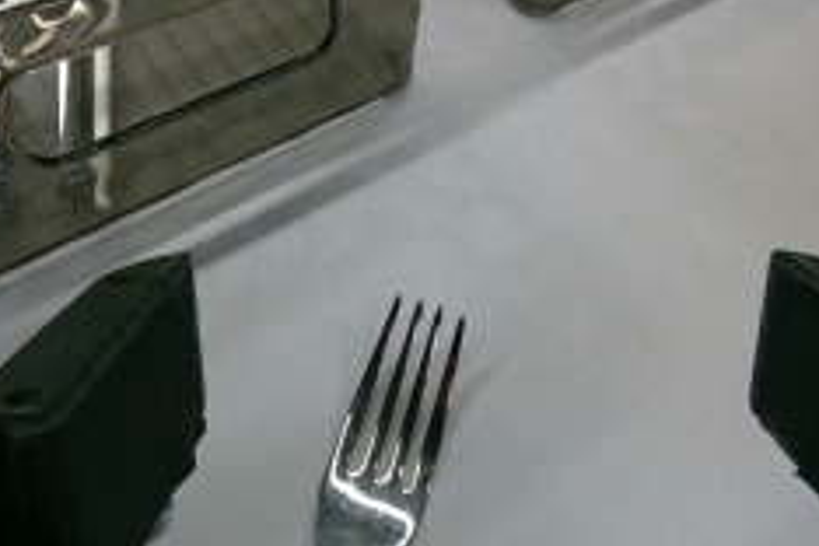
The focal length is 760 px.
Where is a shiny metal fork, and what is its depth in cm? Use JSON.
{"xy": [379, 495], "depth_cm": 17.4}
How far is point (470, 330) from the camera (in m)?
0.200
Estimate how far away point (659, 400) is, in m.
0.193
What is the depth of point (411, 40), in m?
0.228
